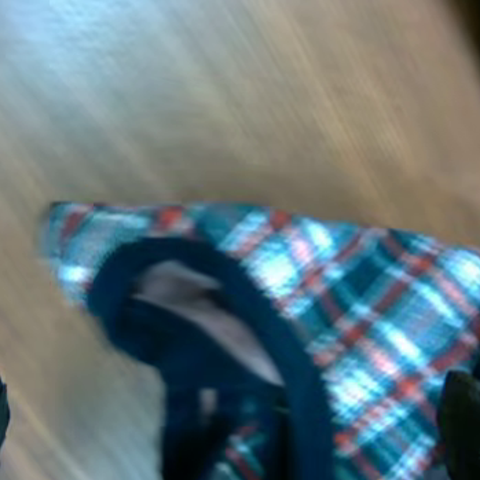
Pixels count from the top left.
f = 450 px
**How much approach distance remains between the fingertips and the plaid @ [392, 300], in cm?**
10.5 centimetres

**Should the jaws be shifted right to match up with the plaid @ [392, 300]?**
Yes

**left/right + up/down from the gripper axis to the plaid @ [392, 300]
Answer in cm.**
7.9 centimetres to the right, 4.8 centimetres down

